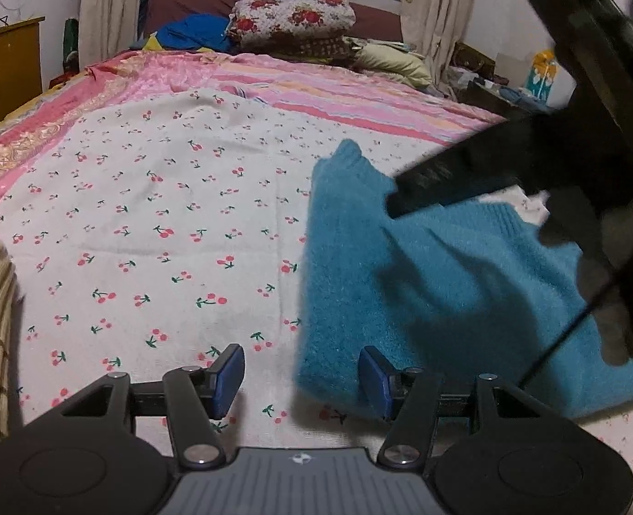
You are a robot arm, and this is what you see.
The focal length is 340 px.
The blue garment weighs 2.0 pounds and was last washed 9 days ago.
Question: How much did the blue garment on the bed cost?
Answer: I can't tell from the photo.

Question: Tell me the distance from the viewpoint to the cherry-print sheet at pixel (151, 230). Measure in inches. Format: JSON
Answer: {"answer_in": 10.2}

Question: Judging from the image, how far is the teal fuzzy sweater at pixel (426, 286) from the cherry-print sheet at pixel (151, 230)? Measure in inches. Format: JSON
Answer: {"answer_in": 8.6}

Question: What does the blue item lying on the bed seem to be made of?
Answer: It seems to be made of a soft, fuzzy knitted fabric.

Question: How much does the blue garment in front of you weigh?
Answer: The blue garment weighs 2.0 pounds.

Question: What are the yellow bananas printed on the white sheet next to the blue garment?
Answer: They're red cherries, not bananas.

